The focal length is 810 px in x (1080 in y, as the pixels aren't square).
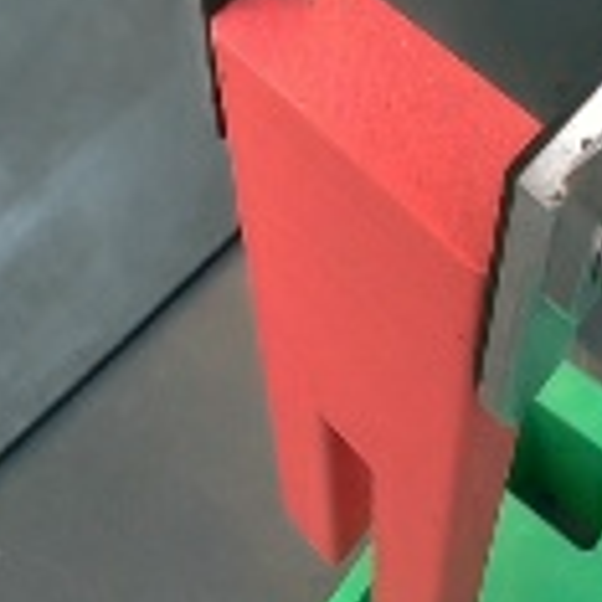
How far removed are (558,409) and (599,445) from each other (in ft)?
0.067

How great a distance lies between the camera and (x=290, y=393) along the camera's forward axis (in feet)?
0.666

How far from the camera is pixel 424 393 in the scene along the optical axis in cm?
15.2

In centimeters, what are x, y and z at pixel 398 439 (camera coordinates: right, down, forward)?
(2.1, 2.2, 16.9)

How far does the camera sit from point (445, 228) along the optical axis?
124mm

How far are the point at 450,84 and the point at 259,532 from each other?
277 millimetres

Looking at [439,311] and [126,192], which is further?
[126,192]

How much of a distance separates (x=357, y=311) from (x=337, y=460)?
67mm

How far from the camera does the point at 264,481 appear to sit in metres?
0.400

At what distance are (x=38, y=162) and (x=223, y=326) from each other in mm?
125

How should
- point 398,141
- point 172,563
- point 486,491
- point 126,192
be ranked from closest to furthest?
1. point 398,141
2. point 486,491
3. point 172,563
4. point 126,192

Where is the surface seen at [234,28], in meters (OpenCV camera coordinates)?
(-0.012, -0.036, 0.147)

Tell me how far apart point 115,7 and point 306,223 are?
1.206ft

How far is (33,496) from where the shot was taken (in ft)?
1.391

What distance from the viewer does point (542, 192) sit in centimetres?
10.8

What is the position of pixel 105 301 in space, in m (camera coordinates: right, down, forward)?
(-0.110, 0.001, 0.461)

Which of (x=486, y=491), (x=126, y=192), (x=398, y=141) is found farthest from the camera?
(x=126, y=192)

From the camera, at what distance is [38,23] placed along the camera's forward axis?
470 millimetres

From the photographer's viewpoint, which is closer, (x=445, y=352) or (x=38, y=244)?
(x=445, y=352)

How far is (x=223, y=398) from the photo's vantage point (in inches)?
16.99

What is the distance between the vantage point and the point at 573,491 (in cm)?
34.5

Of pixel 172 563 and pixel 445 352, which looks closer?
pixel 445 352
